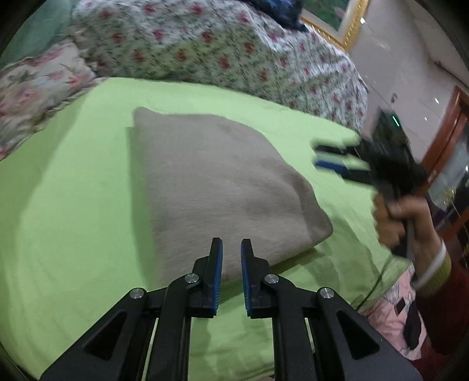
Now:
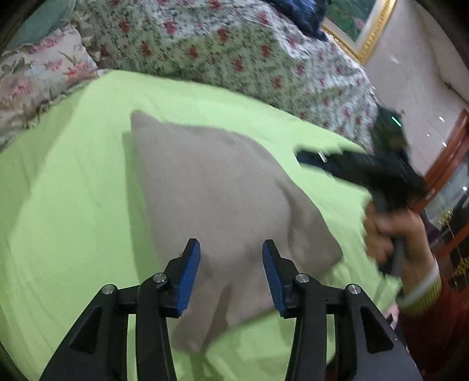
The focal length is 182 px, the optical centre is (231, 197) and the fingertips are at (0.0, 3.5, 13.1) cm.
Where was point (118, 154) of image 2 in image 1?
[121, 148]
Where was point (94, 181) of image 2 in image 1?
[99, 174]
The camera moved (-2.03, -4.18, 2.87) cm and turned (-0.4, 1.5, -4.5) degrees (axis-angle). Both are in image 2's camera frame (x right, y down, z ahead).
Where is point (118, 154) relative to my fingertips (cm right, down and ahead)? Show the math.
In image 1: (121, 148)
Lens distortion: too large to triangulate
Depth ~ 23.8 cm
Right of the camera ~ -17.5 cm
Down from the camera ~ -6.6 cm
Offset = (right, down, depth) - fingertips = (-17.5, -6.6, 23.8) - (0.0, 3.5, 13.1) = (-17.5, -10.1, 10.7) cm
If I closed now, would that point be between the fingertips? no
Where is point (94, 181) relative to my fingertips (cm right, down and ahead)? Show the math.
In image 1: (99, 174)
Lens distortion: too large to triangulate
Depth ~ 19.6 cm
Right of the camera ~ -18.6 cm
Down from the camera ~ -2.1 cm
Offset = (right, down, depth) - fingertips = (-18.6, -2.1, 19.6) - (0.0, 3.5, 13.1) = (-18.6, -5.6, 6.5) cm
If I closed now, would that point be between the fingertips? no
